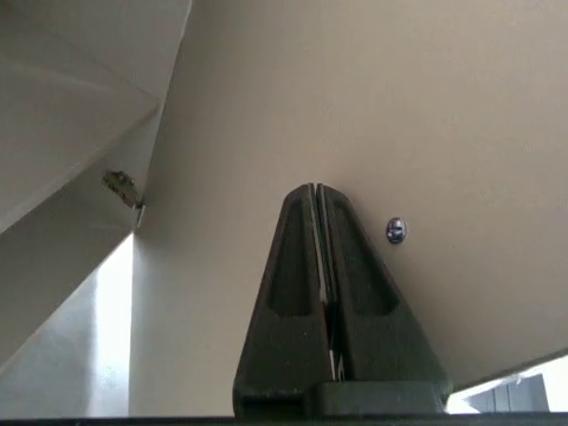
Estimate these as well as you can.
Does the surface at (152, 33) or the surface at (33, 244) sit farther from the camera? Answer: surface at (33, 244)
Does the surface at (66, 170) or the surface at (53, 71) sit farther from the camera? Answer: surface at (53, 71)
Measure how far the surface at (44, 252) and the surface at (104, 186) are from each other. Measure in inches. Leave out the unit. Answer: 5
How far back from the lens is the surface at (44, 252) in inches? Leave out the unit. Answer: 22
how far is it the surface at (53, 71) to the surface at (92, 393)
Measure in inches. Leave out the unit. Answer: 19
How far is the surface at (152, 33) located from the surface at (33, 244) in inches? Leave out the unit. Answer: 14
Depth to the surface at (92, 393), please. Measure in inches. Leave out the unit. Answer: 23
